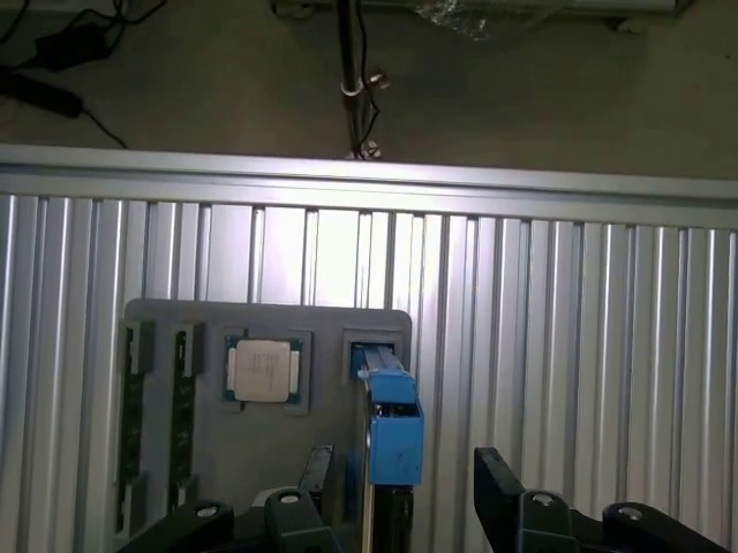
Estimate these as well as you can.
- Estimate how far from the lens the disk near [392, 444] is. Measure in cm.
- around 16.9 cm
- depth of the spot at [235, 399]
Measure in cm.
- around 31.1 cm
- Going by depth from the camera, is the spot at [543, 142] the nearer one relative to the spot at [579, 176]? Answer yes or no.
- no
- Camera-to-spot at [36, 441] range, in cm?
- around 32.5 cm
